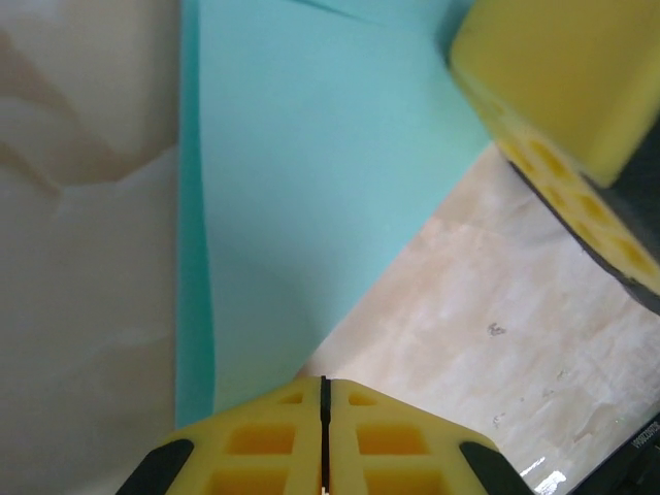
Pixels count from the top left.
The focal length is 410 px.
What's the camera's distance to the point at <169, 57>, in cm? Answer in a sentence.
The distance between the lens and the point at <169, 57> is 6 cm.
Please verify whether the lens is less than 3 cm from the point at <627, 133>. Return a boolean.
False
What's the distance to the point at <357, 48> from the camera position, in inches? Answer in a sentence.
The point at <357, 48> sits 3 in from the camera.
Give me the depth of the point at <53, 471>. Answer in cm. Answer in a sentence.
The point at <53, 471> has a depth from the camera of 7 cm.
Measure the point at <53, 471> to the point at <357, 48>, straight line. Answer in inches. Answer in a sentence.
The distance separating the point at <53, 471> and the point at <357, 48> is roughly 4 in.
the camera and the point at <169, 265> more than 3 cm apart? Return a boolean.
True
